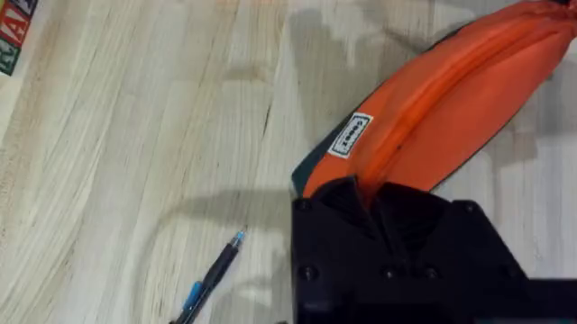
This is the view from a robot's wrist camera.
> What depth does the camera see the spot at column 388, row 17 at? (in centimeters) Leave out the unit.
30.9
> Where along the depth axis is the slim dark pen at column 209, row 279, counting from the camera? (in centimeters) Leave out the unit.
25.5
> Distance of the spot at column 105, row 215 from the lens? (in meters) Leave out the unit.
0.275
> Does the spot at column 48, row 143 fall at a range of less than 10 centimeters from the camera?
no
